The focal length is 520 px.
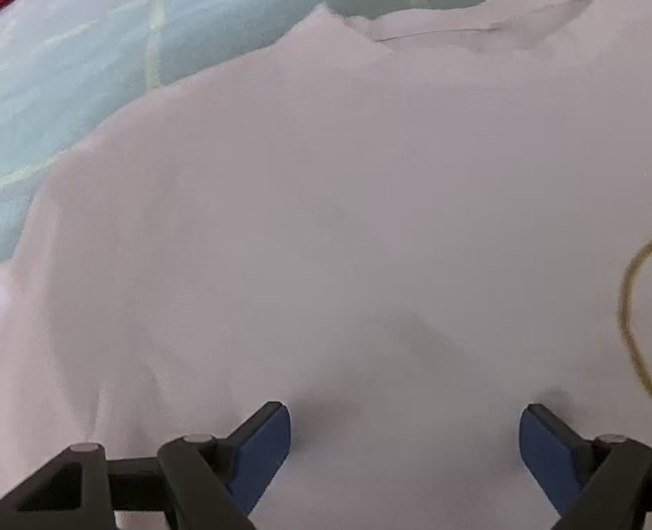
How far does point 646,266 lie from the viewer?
0.551 ft

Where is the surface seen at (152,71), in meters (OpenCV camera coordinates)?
(-0.106, -0.115, 0.287)

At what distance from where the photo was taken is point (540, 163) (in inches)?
7.81

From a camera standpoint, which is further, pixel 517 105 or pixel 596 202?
pixel 517 105

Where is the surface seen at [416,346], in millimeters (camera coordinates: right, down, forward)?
(29, 27, 169)

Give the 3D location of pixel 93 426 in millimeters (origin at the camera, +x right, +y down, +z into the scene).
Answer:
(-87, 57, 173)

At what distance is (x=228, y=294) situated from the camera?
19.1cm

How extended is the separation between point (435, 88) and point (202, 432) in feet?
0.576

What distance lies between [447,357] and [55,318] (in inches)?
6.28

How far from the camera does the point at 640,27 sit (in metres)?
0.233

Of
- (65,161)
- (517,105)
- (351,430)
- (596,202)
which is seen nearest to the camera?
(351,430)

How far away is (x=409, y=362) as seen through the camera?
0.167 metres

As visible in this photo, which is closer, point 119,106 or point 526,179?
point 526,179

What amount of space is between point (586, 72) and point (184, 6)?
0.259 meters

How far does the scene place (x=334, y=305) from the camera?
0.182m

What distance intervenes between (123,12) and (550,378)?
0.367 meters

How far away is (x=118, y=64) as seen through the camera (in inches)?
11.78

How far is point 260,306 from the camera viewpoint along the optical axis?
0.611 feet

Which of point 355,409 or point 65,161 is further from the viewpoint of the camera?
point 65,161

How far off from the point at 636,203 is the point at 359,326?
0.121 m

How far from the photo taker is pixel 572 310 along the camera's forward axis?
0.166m

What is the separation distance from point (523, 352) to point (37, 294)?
201mm

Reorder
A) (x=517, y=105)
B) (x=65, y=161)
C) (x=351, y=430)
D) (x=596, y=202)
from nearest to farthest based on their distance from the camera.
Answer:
(x=351, y=430)
(x=596, y=202)
(x=517, y=105)
(x=65, y=161)
